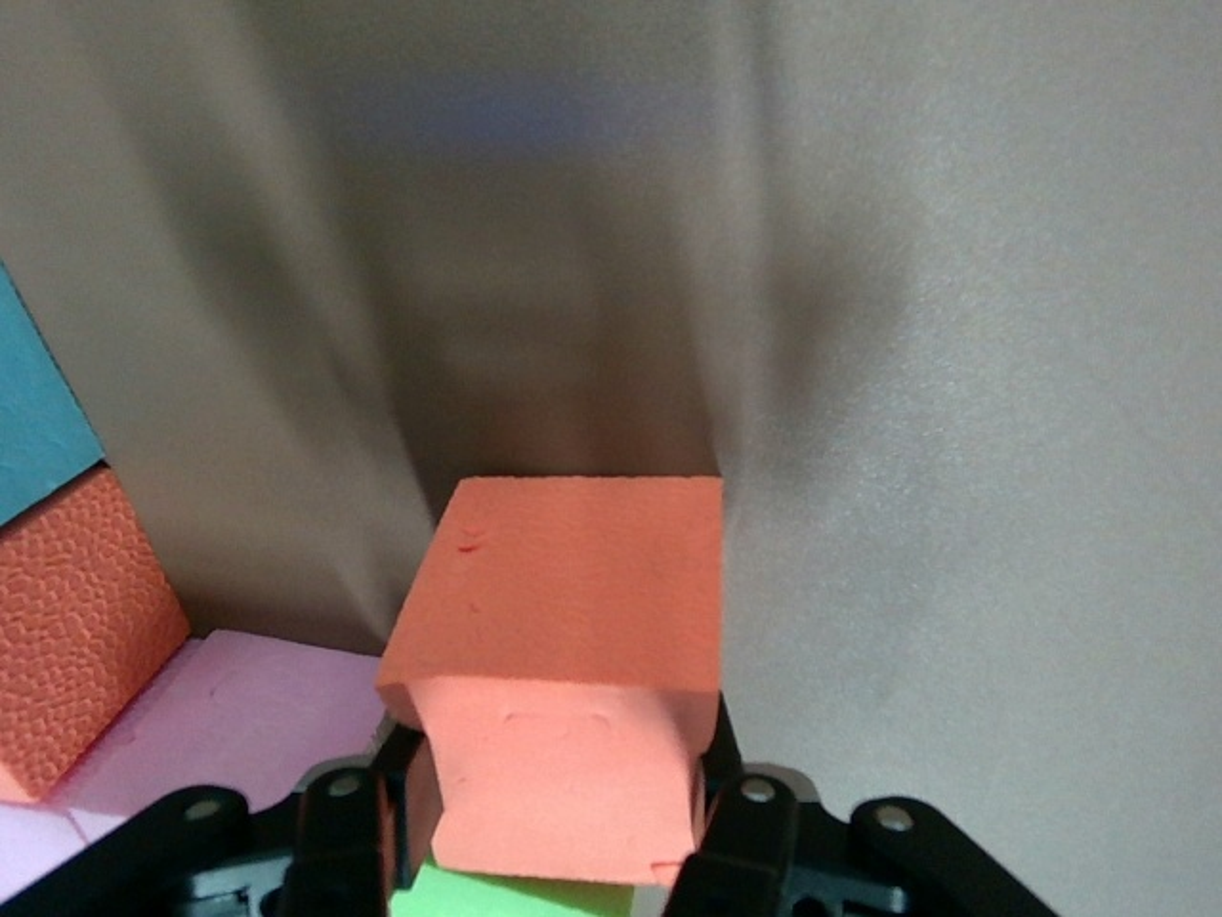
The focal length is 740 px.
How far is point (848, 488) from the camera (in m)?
0.16
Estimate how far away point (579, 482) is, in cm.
16.7
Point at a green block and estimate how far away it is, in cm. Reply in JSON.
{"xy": [434, 883], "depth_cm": 16.1}
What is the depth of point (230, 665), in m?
0.21
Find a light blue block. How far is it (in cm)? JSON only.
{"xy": [48, 444], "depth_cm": 17.7}
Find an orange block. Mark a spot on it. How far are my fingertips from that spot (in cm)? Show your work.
Where the fingertips would meet: pixel (570, 746), depth ≈ 16.4 cm
Orange block: pixel (90, 616), depth ≈ 19.0 cm
Forward = object depth − fingertip depth = 19.0 − 16.4 = 2.6 cm
Right of the fingertips ≈ -12.6 cm
Down from the fingertips ≈ -2.3 cm
Distance = √(forward² + right² + down²) = √(2.6² + (-12.6)² + (-2.3)²) = 13.1 cm
